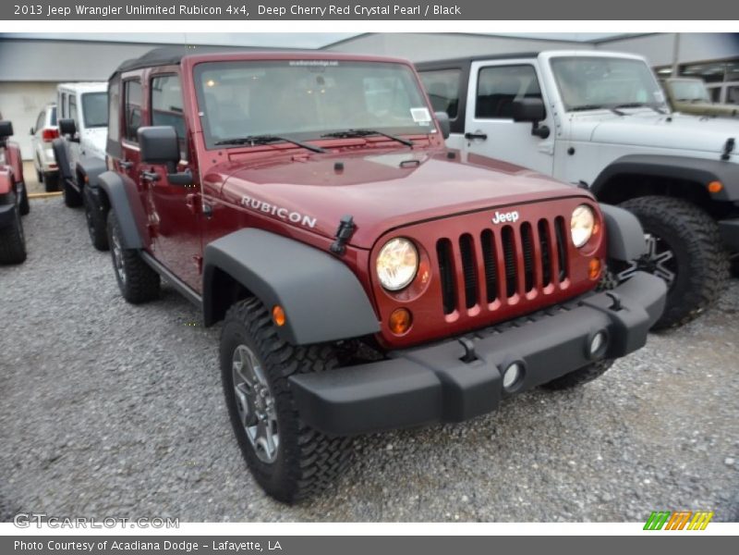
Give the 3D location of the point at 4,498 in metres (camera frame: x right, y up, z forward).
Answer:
(-1.66, -1.00, 2.63)

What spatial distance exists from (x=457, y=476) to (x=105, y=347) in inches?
110

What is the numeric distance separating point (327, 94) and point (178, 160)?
0.93 metres

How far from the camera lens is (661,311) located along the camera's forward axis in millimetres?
2725

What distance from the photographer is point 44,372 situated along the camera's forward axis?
3.84 meters

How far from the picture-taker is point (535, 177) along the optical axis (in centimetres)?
274

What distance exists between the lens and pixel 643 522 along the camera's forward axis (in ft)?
7.83

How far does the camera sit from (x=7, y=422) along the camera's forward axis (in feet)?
10.7

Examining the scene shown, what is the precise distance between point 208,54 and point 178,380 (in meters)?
1.96

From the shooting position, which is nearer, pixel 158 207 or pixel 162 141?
pixel 162 141

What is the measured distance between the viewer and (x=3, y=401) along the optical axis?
348 cm

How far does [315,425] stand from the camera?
201cm

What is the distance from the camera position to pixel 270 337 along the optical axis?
2232 mm

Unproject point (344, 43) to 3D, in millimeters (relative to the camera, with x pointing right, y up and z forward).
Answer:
(-676, 6207, 15391)

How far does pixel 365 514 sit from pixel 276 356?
2.74ft

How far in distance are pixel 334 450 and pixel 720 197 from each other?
2994 mm

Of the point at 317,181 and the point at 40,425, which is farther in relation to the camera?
the point at 40,425

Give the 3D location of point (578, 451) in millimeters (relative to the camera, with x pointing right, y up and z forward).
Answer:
(1024, -852, 2830)

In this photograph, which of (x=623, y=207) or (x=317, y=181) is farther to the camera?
(x=623, y=207)

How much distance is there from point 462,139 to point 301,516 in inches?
168

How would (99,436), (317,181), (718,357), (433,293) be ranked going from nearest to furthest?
(433,293) < (317,181) < (99,436) < (718,357)

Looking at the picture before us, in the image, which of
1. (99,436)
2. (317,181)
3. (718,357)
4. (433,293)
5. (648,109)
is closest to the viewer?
(433,293)

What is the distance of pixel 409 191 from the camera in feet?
7.83
